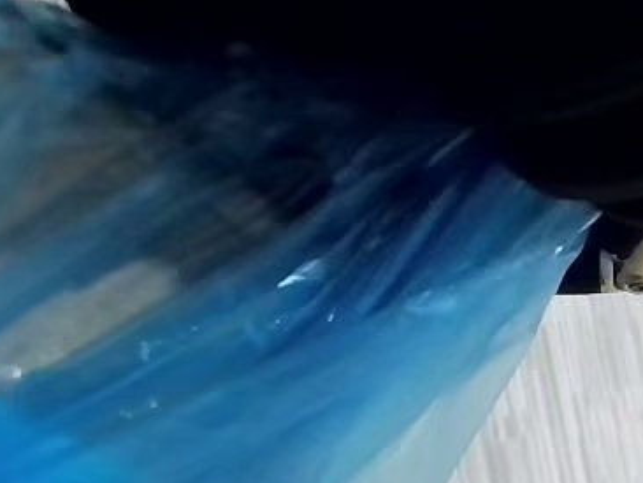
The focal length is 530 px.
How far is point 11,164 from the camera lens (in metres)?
0.07

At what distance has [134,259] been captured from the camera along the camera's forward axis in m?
0.07

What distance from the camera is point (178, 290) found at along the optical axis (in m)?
0.07

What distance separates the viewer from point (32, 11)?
0.256 ft

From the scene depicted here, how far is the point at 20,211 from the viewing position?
0.235ft

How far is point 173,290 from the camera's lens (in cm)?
6.9

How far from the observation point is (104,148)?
0.236 ft

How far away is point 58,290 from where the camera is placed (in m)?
0.07

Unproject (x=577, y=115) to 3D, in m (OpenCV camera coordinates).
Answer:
(0.028, -0.014, 0.056)

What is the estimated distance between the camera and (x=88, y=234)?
0.07 meters
